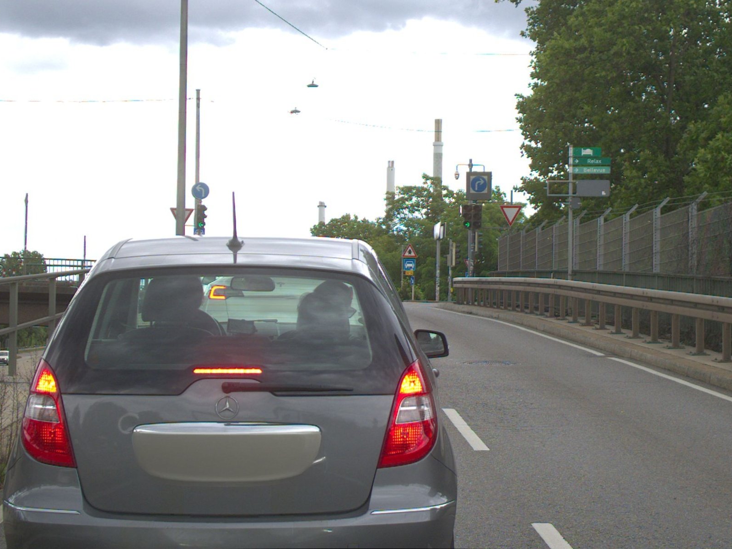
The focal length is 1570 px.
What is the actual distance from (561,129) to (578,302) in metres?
11.3

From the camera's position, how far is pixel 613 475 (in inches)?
423

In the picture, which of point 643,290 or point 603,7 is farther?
point 603,7

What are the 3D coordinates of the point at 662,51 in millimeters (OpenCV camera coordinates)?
(6697, -5025, 35501)

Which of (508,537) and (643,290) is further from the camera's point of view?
(643,290)

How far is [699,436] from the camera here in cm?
1310

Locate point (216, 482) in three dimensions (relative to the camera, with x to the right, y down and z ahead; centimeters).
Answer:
(-55, 76, 572)

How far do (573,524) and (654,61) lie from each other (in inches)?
1126

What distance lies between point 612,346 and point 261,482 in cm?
1935

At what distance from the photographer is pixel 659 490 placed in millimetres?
10115

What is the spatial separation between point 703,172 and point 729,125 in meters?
4.84

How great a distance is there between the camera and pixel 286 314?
19.0 ft

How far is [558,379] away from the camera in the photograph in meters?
18.6

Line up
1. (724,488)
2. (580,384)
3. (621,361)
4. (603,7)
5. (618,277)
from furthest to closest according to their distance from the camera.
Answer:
1. (603,7)
2. (618,277)
3. (621,361)
4. (580,384)
5. (724,488)

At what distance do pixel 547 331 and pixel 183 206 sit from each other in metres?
26.2

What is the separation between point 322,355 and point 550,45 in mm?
38603

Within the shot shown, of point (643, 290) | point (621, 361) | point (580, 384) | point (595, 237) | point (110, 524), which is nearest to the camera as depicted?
point (110, 524)

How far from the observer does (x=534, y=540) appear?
8.35 m

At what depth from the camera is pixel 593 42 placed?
125 feet

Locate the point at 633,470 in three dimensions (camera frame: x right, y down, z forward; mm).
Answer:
(1882, 1370, 11057)

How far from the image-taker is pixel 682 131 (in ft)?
119

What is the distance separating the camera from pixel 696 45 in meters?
37.2

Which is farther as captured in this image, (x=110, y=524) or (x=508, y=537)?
(x=508, y=537)
